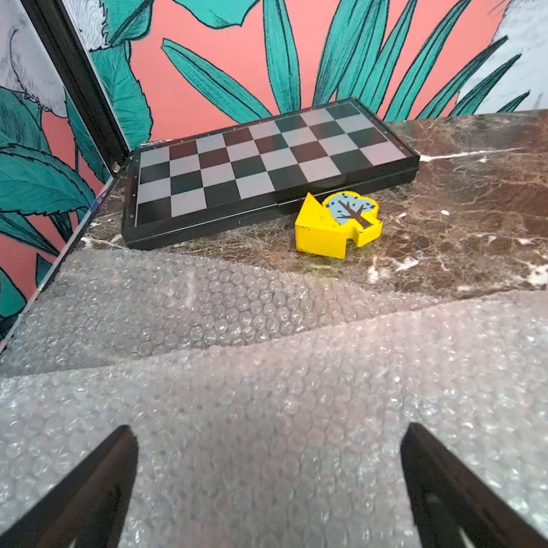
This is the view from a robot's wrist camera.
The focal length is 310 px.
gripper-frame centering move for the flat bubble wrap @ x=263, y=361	Left by 0.2 cm, down by 5.2 cm.
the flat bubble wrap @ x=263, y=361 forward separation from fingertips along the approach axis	8.7 cm.
